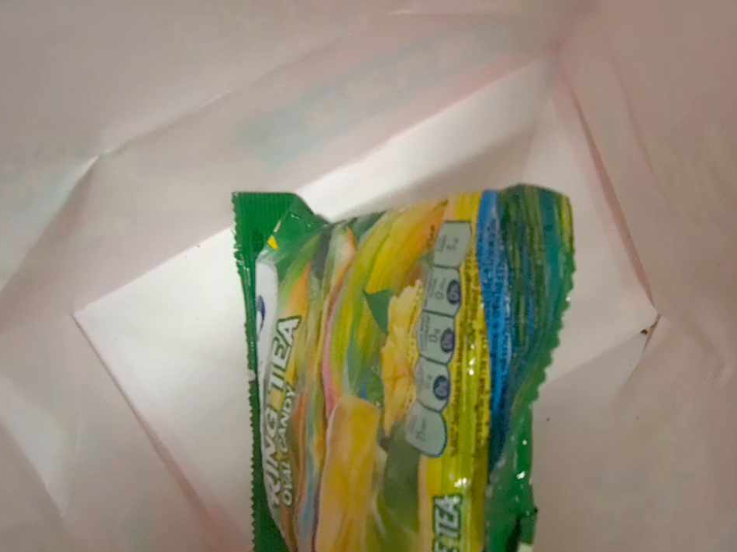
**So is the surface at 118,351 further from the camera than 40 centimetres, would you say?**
no

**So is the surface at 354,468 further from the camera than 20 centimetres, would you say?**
no

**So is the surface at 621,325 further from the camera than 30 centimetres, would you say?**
no

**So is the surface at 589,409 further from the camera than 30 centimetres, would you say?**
no

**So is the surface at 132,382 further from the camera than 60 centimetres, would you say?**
no

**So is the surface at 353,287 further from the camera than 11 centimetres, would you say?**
yes

